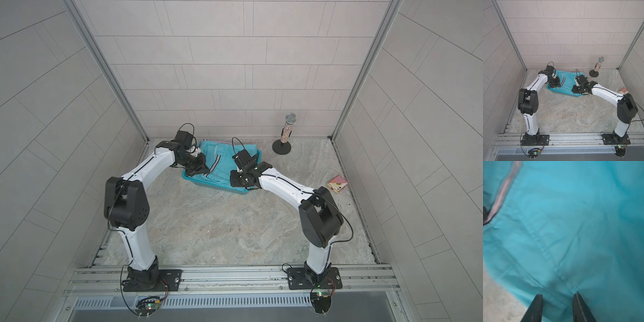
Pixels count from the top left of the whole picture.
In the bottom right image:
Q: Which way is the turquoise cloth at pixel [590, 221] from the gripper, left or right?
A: right
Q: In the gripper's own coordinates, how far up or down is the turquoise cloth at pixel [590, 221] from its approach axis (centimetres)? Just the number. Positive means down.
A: -5.1
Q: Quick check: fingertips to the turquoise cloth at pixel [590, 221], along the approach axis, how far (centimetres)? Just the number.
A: 4.2
